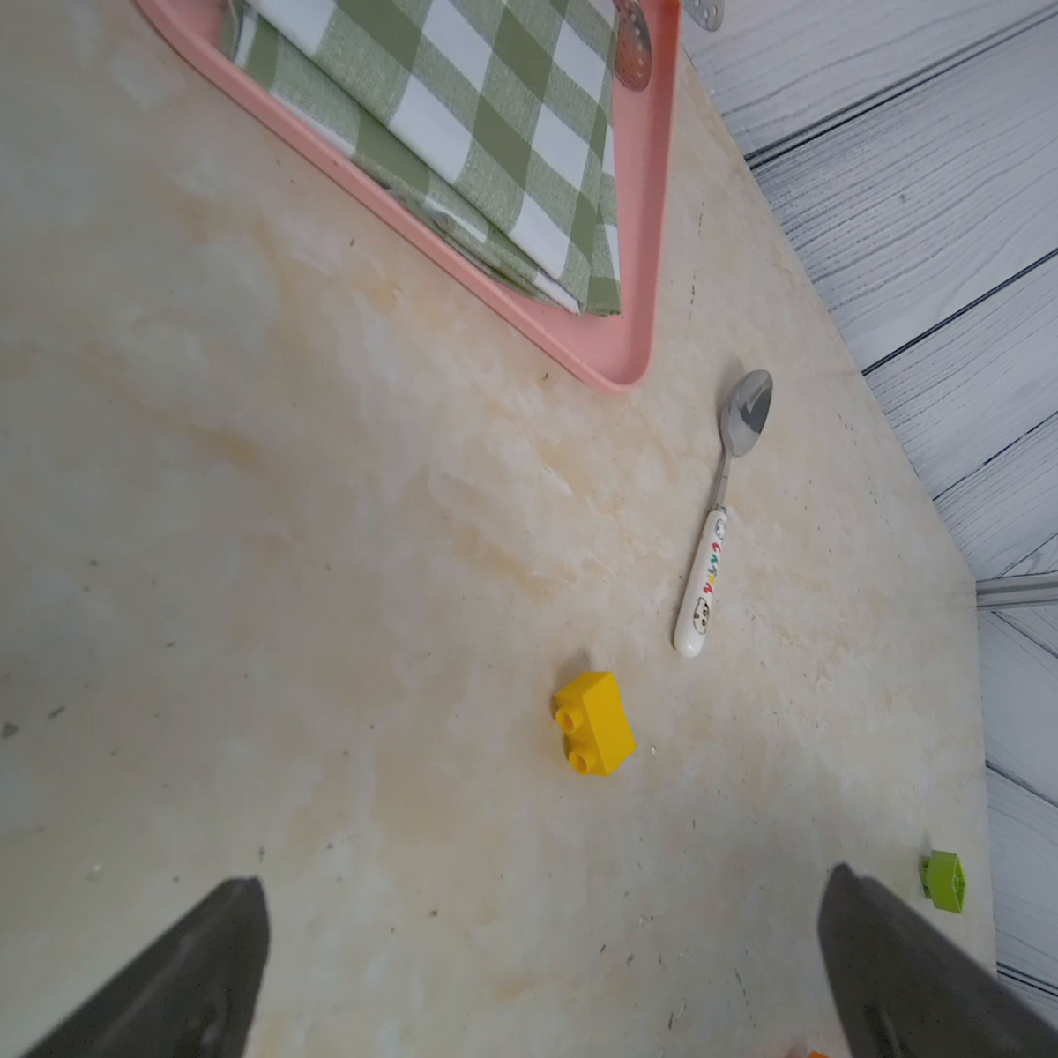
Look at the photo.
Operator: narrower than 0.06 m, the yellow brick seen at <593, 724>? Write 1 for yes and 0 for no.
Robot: 1
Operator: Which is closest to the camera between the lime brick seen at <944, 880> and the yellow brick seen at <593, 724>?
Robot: the yellow brick
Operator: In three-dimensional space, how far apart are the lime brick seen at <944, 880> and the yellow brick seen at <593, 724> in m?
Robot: 0.459 m
